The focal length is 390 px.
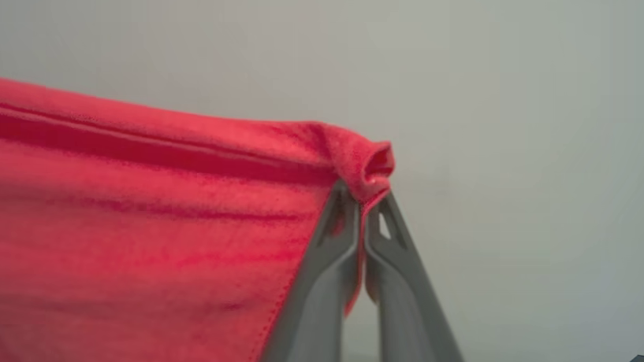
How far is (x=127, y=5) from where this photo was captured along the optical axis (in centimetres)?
27.8

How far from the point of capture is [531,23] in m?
0.300

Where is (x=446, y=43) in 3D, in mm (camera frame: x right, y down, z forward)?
(106, -116, 314)

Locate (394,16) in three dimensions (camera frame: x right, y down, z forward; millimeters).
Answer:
(60, -135, 305)

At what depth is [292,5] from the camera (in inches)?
11.98

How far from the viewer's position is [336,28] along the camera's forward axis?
1.029 feet

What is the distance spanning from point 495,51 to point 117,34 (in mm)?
298

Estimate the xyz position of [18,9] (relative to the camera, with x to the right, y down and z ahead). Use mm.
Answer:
(-203, -115, 256)

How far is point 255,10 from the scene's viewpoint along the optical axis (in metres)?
0.303

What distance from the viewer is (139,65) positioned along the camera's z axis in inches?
11.72

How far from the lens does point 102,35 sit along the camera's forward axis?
274 millimetres

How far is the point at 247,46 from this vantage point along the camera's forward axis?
0.313 m

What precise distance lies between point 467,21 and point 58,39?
1.009ft

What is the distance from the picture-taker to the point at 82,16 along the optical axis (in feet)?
0.869
